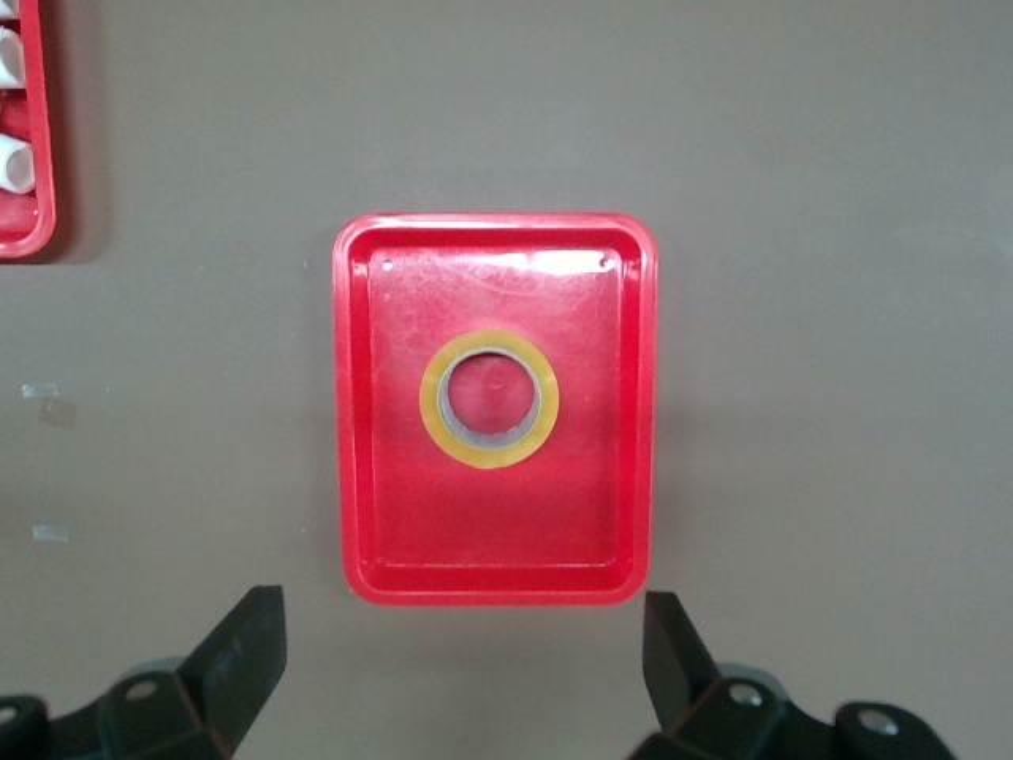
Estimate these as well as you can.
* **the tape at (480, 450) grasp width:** 4.3 inches
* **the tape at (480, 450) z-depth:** 19.4 inches
